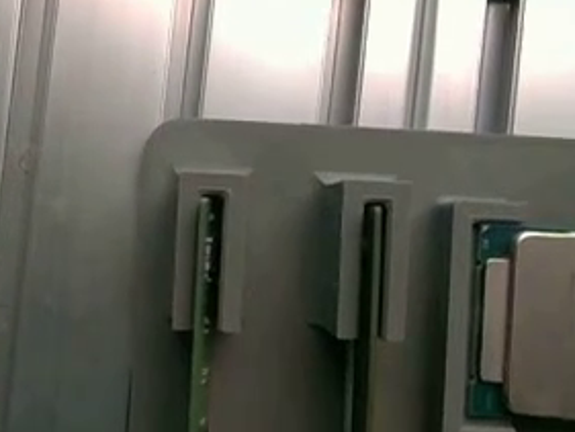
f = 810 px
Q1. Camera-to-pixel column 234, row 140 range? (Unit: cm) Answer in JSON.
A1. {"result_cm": 20.2}

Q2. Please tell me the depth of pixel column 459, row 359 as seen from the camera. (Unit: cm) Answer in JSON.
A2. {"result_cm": 19.7}

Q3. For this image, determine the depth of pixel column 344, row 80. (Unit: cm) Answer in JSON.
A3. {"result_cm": 21.2}

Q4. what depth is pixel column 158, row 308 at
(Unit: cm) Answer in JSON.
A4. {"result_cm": 19.9}

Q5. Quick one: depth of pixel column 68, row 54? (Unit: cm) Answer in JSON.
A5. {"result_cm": 20.0}

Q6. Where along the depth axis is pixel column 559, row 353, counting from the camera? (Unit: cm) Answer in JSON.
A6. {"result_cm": 19.6}

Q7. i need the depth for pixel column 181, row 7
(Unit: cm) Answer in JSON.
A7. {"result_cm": 20.7}

